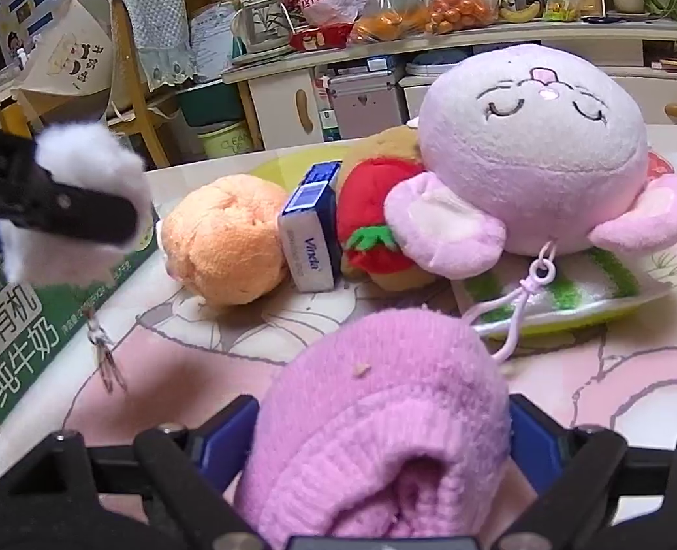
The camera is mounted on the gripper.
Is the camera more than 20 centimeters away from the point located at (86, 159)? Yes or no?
no

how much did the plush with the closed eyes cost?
can't tell from a photo

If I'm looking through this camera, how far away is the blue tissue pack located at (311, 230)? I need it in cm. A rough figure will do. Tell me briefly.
Roughly 25 centimeters from the viewpoint.

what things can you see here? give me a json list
["pink knitted item", "pink plush toy", "red plush with green leaves", "orange round soft item", "tissue pack", "white fluffy ball", "green milk carton", "printed table cover", "cabinets", "wooden chair", "green bin"]

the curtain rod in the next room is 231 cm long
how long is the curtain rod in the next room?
the curtain rod in the next room is 231 cm long.

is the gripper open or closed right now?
open, around something

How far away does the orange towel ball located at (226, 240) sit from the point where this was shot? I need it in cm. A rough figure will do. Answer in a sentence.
I'd say 25 centimeters.

